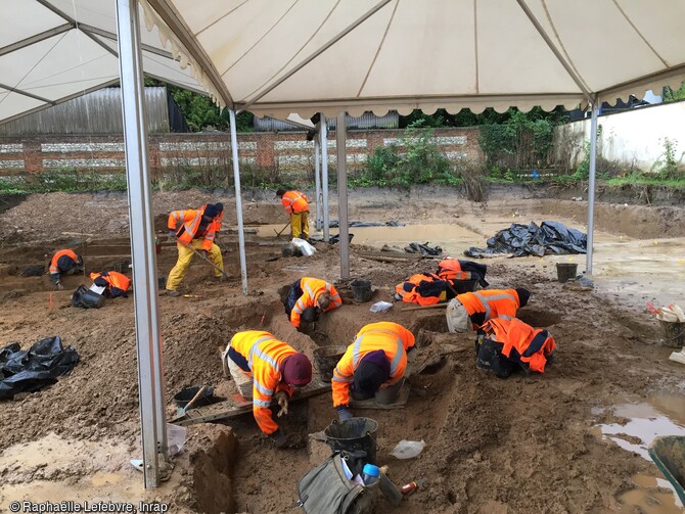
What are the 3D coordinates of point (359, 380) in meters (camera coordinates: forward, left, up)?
(3.41, -0.12, -0.87)

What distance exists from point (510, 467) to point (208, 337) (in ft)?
11.7

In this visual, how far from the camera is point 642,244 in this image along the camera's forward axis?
10.4 meters

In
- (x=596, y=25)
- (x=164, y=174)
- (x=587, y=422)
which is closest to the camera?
(x=587, y=422)

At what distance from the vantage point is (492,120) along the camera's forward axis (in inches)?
894

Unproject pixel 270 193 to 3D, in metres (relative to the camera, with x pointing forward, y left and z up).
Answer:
(19.20, 2.85, 2.51)

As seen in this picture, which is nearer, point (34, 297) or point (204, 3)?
point (204, 3)

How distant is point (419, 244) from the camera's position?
35.5ft

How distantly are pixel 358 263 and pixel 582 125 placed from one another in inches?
541

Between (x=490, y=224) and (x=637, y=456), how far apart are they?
13.3 meters

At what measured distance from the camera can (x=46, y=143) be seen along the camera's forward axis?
727 inches

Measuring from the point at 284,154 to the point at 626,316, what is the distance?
1633cm

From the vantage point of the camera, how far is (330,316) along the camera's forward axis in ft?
19.7

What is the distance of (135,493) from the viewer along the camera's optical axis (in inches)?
101

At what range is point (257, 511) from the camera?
9.80 ft

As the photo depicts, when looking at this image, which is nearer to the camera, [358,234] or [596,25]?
[596,25]

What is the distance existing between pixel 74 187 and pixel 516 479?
19783 mm

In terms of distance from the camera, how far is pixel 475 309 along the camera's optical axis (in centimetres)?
492

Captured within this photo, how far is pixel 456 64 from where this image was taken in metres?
5.98

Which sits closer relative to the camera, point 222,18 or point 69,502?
point 69,502

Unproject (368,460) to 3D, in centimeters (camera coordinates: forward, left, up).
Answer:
(275, -15, -115)

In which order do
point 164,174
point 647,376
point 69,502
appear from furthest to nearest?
point 164,174
point 647,376
point 69,502

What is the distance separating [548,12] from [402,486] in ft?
15.3
